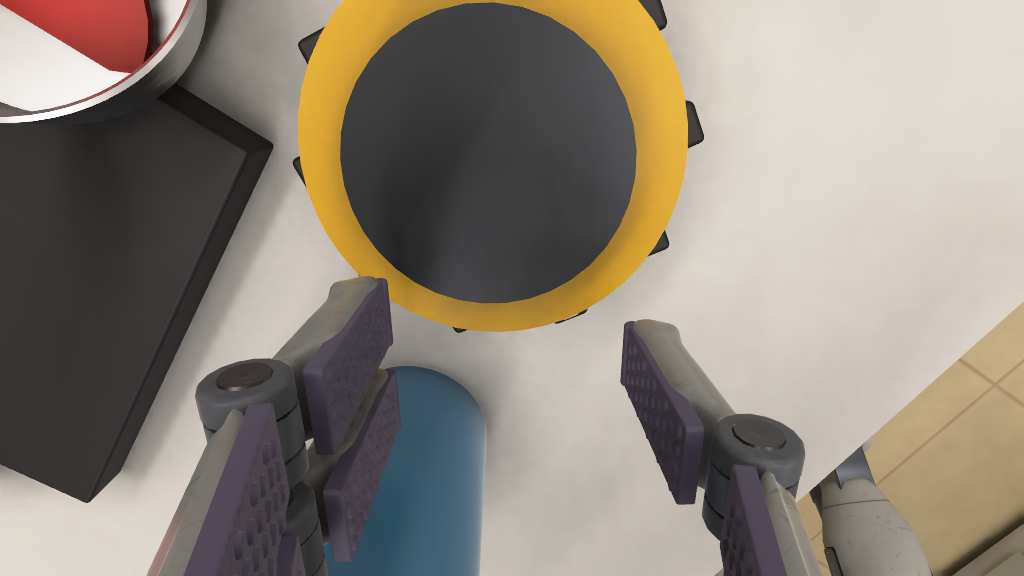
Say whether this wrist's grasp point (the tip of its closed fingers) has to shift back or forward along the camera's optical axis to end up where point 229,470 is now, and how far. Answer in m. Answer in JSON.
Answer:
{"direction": "back", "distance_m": 0.061}

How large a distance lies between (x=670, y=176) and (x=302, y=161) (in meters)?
0.11

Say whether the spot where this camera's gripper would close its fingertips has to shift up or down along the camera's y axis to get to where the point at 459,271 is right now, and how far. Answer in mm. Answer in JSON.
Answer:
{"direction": "up", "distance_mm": 28}

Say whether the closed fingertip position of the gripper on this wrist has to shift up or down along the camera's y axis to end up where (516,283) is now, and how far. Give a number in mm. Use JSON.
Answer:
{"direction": "up", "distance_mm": 25}

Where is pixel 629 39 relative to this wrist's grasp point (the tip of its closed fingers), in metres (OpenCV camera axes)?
(0.033, -0.092, 0.019)

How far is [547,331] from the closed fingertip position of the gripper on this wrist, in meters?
0.14

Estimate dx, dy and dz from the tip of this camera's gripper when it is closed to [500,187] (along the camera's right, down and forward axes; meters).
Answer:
(-0.002, -0.051, 0.019)

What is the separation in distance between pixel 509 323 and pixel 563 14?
95mm

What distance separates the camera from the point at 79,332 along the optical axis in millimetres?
249

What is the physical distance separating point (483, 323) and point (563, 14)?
9.6cm

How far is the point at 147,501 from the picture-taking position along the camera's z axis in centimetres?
32.1

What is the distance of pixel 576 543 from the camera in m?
0.32

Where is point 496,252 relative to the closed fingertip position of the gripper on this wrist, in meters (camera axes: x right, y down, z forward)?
(-0.004, -0.033, 0.026)

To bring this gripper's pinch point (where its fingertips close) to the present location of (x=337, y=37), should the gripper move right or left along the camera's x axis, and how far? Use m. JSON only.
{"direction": "left", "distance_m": 0.048}

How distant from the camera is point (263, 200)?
0.25 m

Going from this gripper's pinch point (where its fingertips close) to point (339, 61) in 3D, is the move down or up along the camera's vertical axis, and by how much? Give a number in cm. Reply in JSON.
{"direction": "up", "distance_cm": 8.7}

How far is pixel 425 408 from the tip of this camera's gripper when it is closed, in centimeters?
12.6

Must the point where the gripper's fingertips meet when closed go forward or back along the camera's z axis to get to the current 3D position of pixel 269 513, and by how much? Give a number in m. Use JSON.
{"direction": "back", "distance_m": 0.057}

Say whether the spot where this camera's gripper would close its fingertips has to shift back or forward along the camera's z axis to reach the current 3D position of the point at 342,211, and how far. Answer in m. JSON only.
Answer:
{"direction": "forward", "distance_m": 0.040}

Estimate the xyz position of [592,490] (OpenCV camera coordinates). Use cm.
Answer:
(4.6, 11.5, 30.8)
